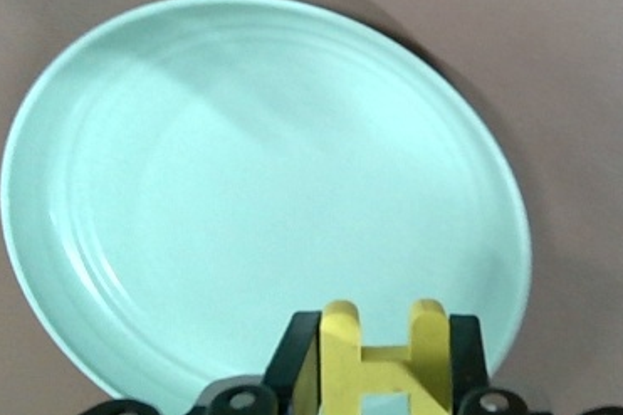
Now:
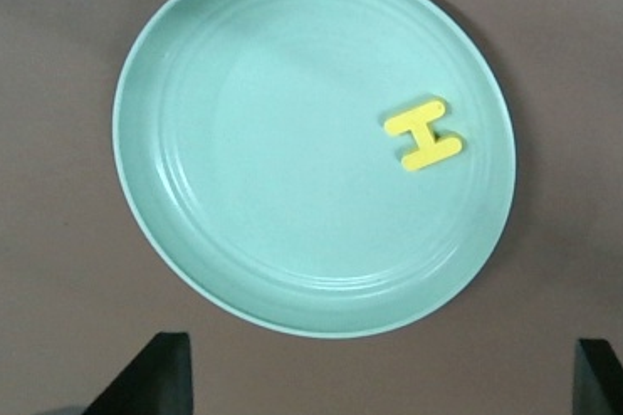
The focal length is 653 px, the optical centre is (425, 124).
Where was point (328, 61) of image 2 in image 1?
[312, 130]
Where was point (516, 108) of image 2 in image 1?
[530, 236]
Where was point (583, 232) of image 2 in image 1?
[565, 383]
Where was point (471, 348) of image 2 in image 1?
out of view
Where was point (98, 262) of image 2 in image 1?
out of view
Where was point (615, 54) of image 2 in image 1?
out of view
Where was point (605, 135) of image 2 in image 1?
out of view
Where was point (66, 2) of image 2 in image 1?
out of view
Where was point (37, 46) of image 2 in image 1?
out of view
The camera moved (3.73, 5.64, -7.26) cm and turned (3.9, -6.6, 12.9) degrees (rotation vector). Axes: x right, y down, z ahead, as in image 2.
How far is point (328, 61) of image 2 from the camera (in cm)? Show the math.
In image 1: (312, 130)
Lens distortion: small
Corrected for the turn = (312, 130) rotated by (-3.9, 6.6, -12.9) degrees = (396, 190)
Disparity in y = 190 − 61 = 129 px
Pixels from centre = 190 − 124 = 66 px
Depth = (focal length × move down − pixels from centre × move ahead) / disparity = (653 × 5.64 − 66 × (-7.26)) / 129 = (3682.92 − (-479.16)) / 129 = 4162.08 / 129 = 32.3 cm
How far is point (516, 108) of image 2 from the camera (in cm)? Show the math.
In image 1: (530, 236)
Lens distortion: small
Corrected for the turn = (530, 236) rotated by (-3.9, 6.6, -12.9) degrees = (639, 250)
Disparity in y = 250 − 108 = 142 px
Pixels from centre = 250 − 124 = 126 px
Depth = (focal length × move down − pixels from centre × move ahead) / disparity = (653 × 5.64 − 126 × (-7.26)) / 142 = (3682.92 − (-914.76)) / 142 = 4597.68 / 142 = 32.4 cm
